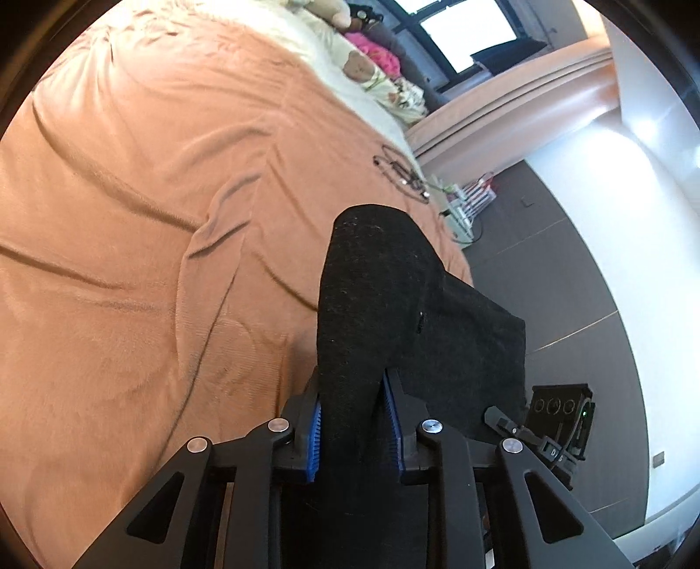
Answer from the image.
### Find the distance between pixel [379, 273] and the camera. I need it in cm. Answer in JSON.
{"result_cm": 11.0}

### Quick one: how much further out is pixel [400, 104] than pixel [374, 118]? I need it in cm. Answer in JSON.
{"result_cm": 36.1}

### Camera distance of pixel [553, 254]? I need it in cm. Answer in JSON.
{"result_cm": 125.8}

